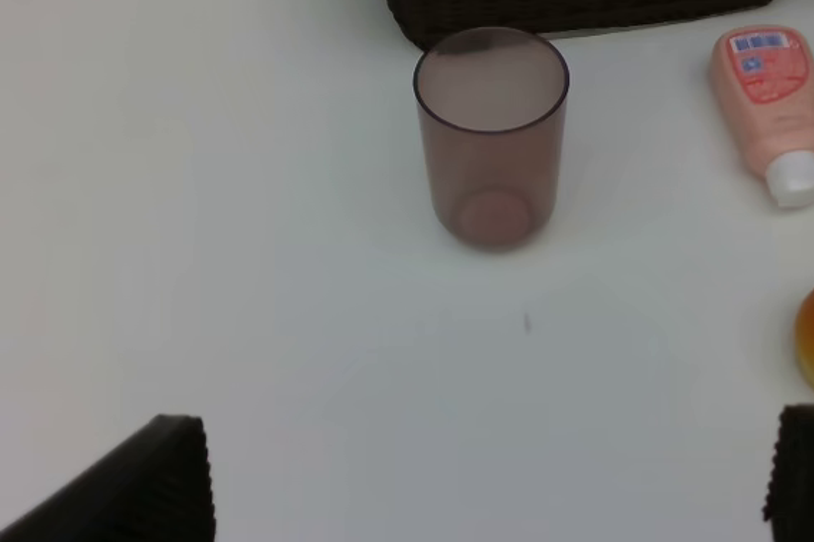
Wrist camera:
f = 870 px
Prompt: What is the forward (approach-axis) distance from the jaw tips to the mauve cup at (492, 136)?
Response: approximately 24 centimeters

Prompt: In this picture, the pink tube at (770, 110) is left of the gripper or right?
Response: right

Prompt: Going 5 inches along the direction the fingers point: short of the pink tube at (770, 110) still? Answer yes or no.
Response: yes

